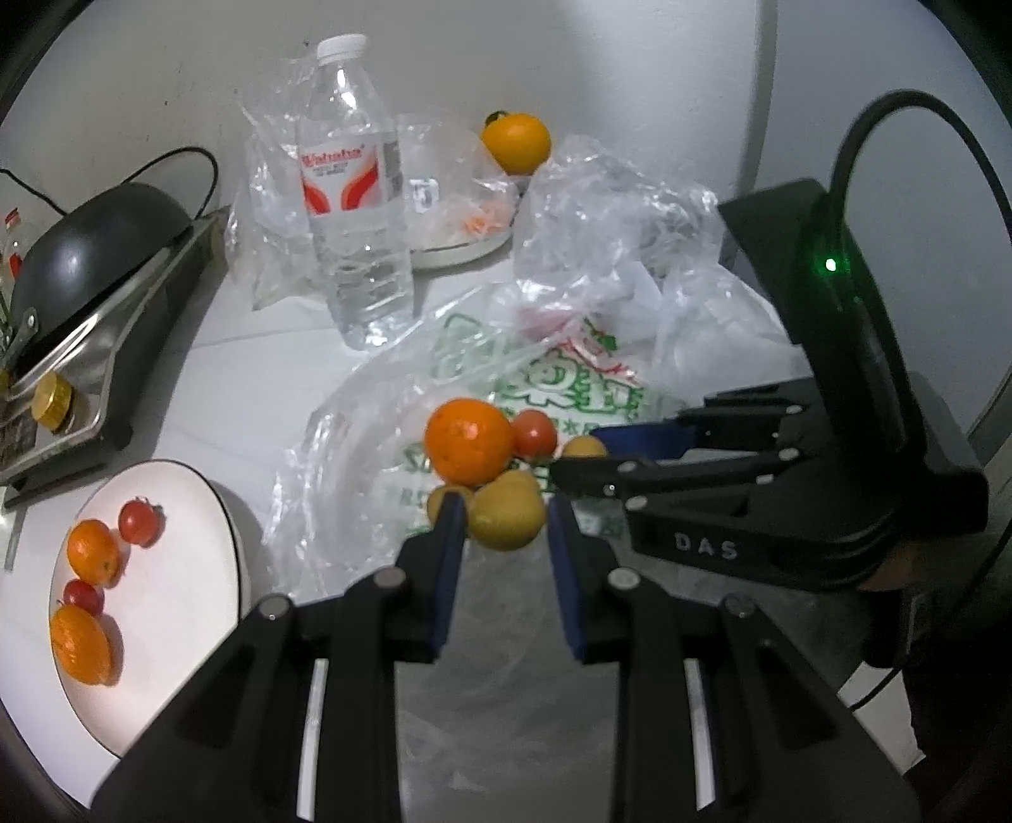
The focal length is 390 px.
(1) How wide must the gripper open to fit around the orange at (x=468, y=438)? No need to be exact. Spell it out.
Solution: four centimetres
